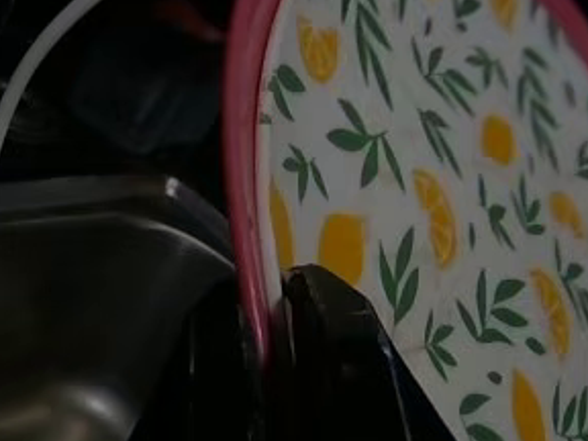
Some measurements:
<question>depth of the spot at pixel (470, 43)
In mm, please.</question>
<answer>190 mm</answer>
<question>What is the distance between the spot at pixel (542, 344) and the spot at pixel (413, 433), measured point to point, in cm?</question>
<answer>11.4 cm</answer>
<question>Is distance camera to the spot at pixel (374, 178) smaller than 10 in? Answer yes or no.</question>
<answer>yes</answer>
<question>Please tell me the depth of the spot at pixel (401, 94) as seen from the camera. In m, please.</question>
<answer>0.163 m</answer>
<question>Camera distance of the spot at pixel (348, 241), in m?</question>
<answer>0.136 m</answer>
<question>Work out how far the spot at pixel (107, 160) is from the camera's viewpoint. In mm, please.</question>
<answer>618 mm</answer>
